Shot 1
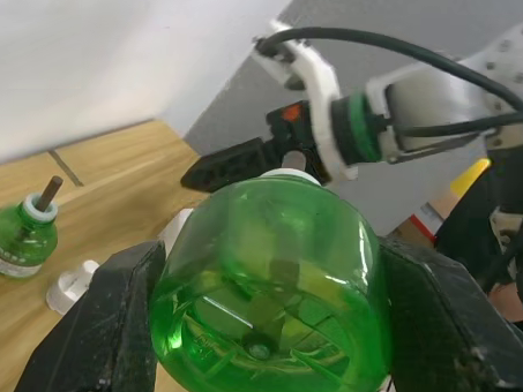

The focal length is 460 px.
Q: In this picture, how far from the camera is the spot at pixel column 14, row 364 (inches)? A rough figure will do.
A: Estimated at 10 in.
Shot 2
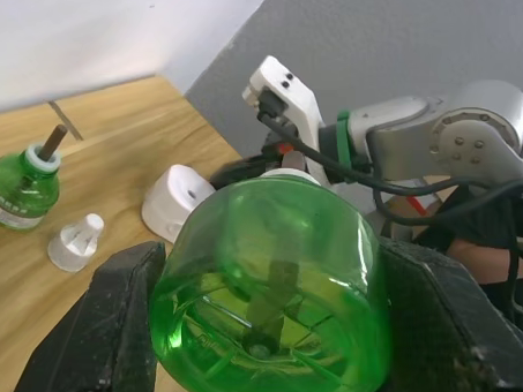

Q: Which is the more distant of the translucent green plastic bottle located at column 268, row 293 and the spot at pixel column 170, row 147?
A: The spot at pixel column 170, row 147 is further away.
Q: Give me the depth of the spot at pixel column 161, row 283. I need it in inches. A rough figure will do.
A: Maybe 3 in.
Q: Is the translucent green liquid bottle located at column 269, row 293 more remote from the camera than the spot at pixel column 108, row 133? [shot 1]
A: no
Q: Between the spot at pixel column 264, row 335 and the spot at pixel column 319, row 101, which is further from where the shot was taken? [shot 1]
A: The spot at pixel column 319, row 101 is the more distant one.
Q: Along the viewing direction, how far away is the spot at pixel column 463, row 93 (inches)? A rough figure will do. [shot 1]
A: Looks like 11 in.
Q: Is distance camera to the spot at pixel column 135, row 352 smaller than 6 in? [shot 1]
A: yes
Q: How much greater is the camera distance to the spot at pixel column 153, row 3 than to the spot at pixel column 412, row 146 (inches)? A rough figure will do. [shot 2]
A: 4 in behind.
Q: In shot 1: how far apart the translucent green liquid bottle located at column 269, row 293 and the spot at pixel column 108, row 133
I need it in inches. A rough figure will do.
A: Looks like 18 in.
